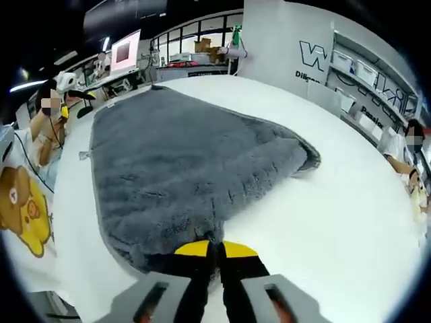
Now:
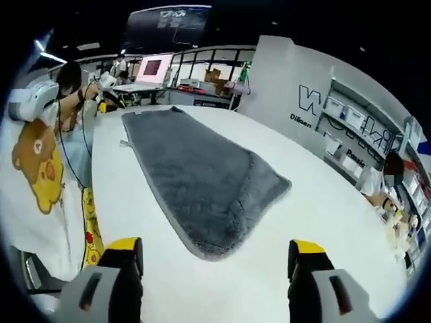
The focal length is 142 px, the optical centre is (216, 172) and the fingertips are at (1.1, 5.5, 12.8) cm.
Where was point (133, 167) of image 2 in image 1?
[87, 185]
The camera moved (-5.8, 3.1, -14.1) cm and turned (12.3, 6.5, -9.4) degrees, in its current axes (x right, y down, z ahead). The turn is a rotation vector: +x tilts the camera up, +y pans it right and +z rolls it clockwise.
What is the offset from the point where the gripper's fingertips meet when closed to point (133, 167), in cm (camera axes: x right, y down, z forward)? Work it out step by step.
In image 1: (87, 185)
Lens distortion: too large to triangulate
Depth by eye ≈ 26.9 cm
Right of the camera ≈ -17.9 cm
Down from the camera ≈ -1.2 cm
From the fingertips = (right, down, depth) - fingertips = (-17.9, -1.2, 26.9) - (1.1, 5.5, 12.8) = (-19.0, -6.7, 14.1) cm
Between the fingers? no
